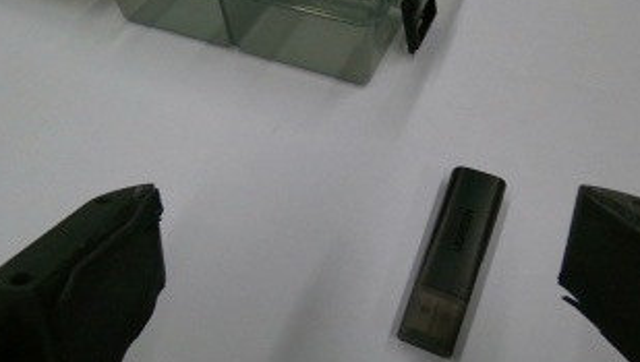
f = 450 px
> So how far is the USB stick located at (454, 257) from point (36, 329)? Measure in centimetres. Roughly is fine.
Approx. 11 centimetres.
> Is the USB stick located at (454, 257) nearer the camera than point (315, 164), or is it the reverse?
The USB stick located at (454, 257).
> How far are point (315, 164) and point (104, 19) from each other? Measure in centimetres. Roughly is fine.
Approx. 14 centimetres.
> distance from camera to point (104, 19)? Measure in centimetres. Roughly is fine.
Approx. 22 centimetres.
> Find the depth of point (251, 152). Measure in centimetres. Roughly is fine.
Approx. 17 centimetres.
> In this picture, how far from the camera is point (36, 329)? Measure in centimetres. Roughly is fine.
Approx. 6 centimetres.
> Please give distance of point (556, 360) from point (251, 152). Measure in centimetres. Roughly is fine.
Approx. 12 centimetres.
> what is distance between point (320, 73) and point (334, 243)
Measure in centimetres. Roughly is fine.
Approx. 8 centimetres.
